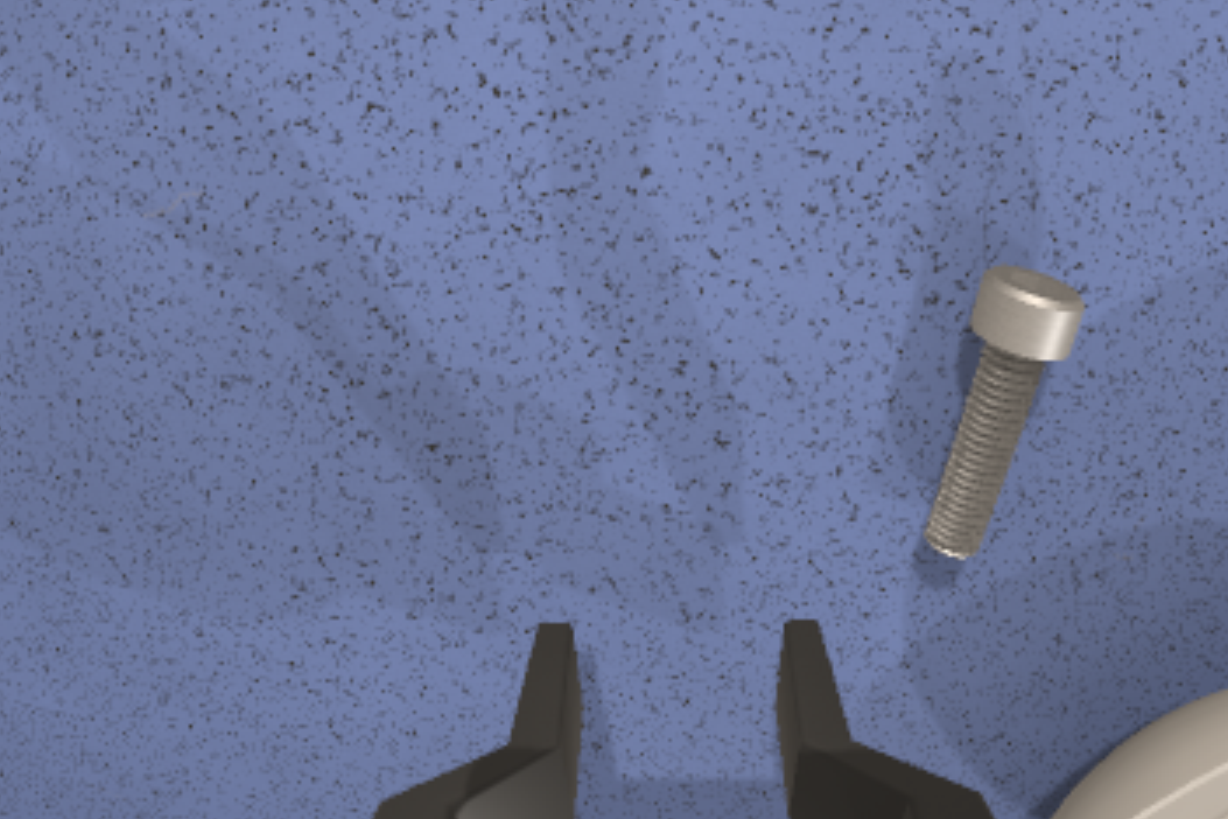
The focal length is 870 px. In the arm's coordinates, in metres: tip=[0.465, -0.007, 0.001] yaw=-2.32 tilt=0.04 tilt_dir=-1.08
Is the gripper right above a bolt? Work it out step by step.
Bolt: pixel (998, 397)
Where the gripper would land: (676, 613)
Offset right in the picture ≈ 0.046 m
Offset up in the picture ≈ 0.050 m
Picture right, in the arm's axes = (cos(yaw), sin(yaw)) = (cos(-2.32), sin(-2.32)) = (-0.681, -0.732)
Picture up, in the arm's axes = (-sin(yaw), cos(yaw)) = (0.732, -0.681)
Move = offset right × picture right + offset up × picture up = 0.046 × (-0.681, -0.732) + 0.050 × (0.732, -0.681) = (0.005, -0.068) m
Goal = tip + move = (0.465, -0.007) + (0.005, -0.068) = (0.470, -0.075) m
Distance to move = √(0.005² + (-0.068)²) = 0.068 m
Lined up (within 0.02 m)? 0.068 ≥ 0.02, so no
